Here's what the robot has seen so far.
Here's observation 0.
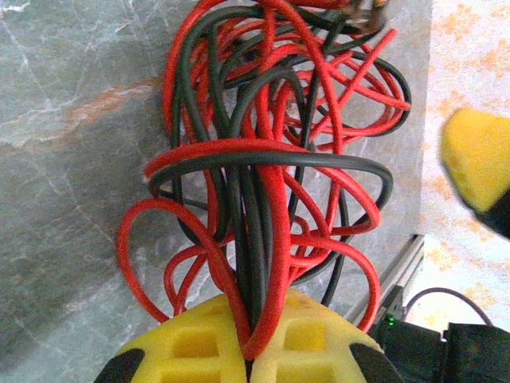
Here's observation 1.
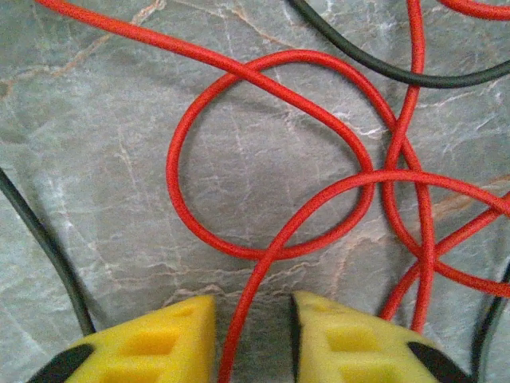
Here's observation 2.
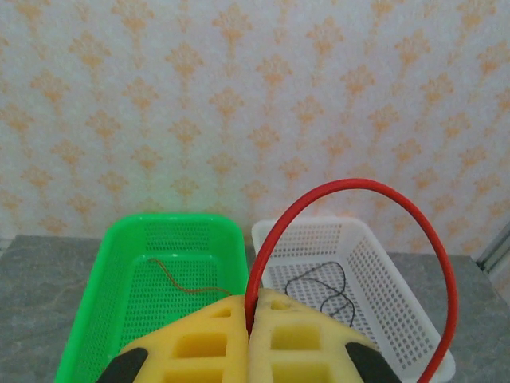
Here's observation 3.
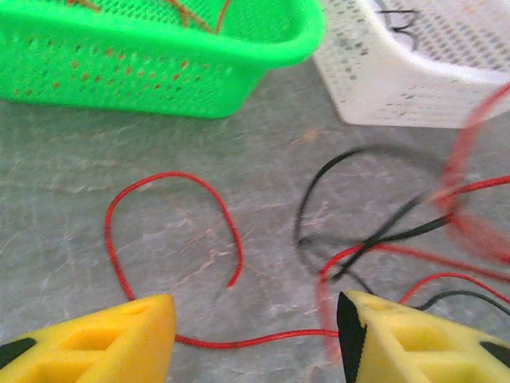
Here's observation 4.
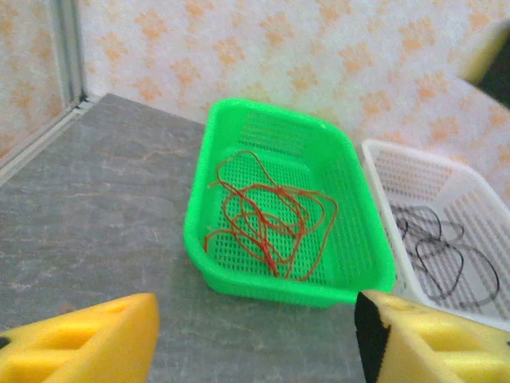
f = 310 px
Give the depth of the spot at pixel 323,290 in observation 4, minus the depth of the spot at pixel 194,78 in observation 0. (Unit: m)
0.23
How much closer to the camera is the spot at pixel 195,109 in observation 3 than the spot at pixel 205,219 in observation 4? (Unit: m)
0.23
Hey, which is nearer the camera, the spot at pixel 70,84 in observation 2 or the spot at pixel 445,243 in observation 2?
spot at pixel 70,84 in observation 2
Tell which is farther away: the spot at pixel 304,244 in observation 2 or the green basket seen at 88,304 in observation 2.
spot at pixel 304,244 in observation 2
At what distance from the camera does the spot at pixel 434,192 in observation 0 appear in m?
0.60
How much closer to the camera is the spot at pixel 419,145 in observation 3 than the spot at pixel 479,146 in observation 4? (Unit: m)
0.25
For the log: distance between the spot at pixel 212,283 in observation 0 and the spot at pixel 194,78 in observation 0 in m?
0.09
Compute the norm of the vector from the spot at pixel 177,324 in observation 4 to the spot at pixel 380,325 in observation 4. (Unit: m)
0.34
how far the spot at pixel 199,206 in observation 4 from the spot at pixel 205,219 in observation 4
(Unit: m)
0.10
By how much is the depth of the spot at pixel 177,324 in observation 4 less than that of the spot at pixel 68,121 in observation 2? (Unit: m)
0.17
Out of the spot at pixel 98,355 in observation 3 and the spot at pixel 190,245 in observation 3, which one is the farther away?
spot at pixel 190,245 in observation 3
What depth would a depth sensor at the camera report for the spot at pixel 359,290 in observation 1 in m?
0.10
